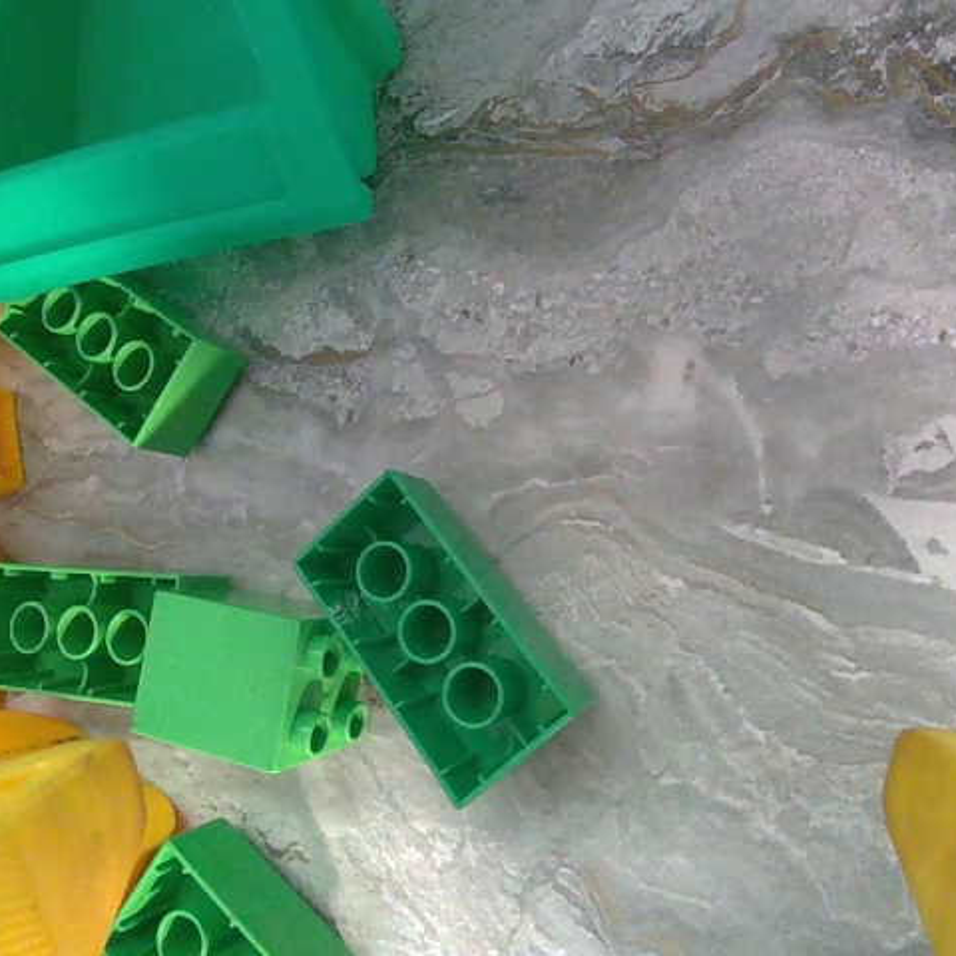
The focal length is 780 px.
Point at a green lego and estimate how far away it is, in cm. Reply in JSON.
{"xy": [116, 347], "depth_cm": 20.0}
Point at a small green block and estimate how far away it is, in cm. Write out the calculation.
Pixel: (249, 678)
Opposite edges: (145, 660), (364, 703)
Span in pixels = √((364 - 145)² + (703 - 660)²) = 223 px
True span ≈ 4.9 cm
Distance = focal length · true span / span in pixels = 780 · 4.9 / 223 = 17.1 cm
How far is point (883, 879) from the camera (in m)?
0.148
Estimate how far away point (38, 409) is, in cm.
23.3
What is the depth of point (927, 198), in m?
0.161
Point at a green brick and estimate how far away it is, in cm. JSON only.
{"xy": [62, 632], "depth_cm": 19.3}
